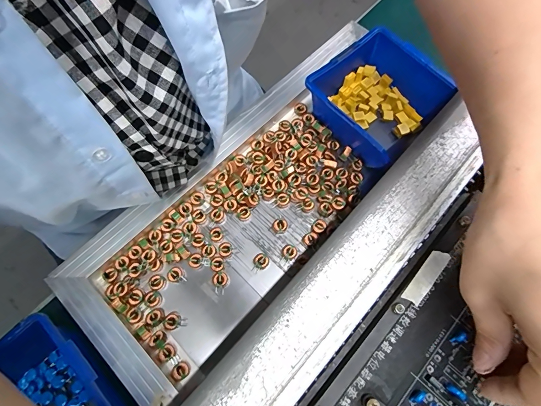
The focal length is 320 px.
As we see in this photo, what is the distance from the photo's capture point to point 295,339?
0.200 m

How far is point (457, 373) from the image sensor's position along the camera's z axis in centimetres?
20.3

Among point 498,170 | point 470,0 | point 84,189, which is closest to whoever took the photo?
point 498,170

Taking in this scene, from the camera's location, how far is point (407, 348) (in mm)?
209

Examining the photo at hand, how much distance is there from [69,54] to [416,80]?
1.102ft

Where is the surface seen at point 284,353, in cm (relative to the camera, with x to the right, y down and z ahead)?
(0.9, 9.3, 19.7)

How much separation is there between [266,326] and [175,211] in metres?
0.181

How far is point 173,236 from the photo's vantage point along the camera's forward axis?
0.334 meters

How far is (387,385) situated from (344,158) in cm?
23.1

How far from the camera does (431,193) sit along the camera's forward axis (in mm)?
233

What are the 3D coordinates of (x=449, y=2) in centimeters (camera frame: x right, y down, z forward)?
(10.9, -12.2, 19.4)

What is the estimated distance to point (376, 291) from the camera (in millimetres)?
215

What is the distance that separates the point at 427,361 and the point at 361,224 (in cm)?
9.7

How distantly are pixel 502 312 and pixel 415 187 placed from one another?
96 millimetres

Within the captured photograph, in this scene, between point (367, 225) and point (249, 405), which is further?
point (367, 225)

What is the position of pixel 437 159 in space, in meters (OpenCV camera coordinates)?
(0.127, -0.033, 0.243)

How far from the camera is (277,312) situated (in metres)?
0.207

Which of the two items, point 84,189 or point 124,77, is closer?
point 124,77

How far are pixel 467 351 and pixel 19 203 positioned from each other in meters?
0.295

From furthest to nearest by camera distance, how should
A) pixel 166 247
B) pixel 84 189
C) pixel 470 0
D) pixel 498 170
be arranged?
pixel 166 247 → pixel 84 189 → pixel 470 0 → pixel 498 170

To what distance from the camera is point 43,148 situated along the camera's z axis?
17.2cm

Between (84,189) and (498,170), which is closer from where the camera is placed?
(498,170)

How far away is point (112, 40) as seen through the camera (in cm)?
15.0
